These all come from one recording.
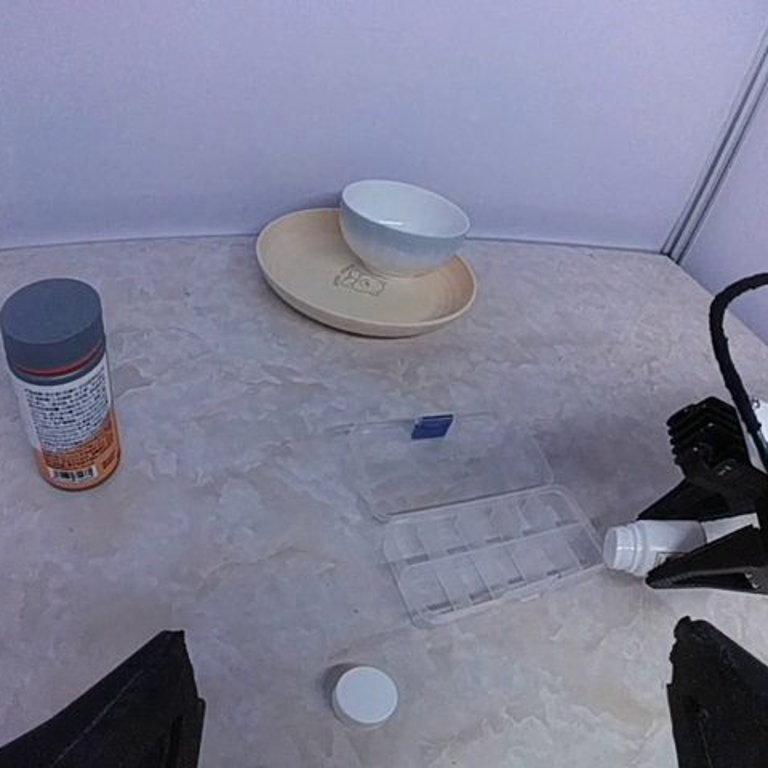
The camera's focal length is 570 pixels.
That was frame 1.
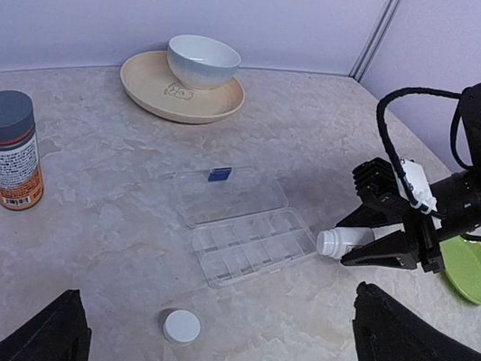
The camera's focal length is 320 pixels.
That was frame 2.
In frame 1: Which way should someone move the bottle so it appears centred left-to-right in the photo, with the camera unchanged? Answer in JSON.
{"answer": "right"}
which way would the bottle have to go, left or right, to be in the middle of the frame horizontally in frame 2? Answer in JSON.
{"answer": "right"}
